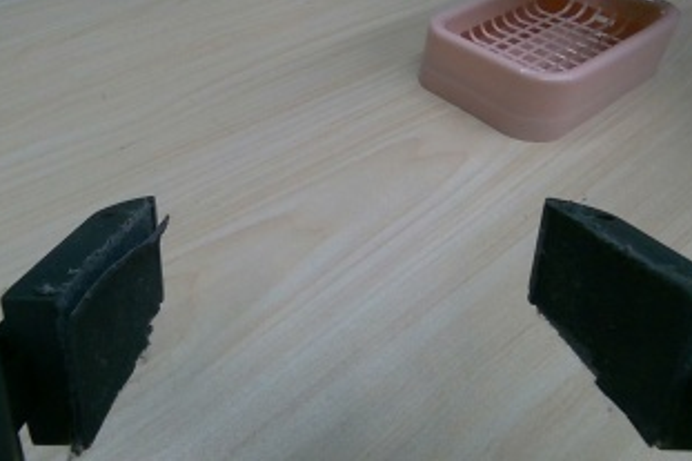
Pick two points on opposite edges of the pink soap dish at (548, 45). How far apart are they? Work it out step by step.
Actual size: about 11.4 cm
Edge pixels: (433, 21), (639, 84)
Size in the image = sqrt((639 - 433)^2 + (84 - 21)^2) = 215 px
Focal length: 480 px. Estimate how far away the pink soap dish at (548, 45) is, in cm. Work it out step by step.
Depth = focal length * actual size / size in the image = 480 * 11.4 / 215 = 25.5 cm
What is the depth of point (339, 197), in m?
0.21
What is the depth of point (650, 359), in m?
0.07
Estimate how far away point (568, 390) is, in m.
0.15
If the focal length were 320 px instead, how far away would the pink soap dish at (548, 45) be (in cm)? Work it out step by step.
Depth = focal length * actual size / size in the image = 320 * 11.4 / 215 = 17.0 cm
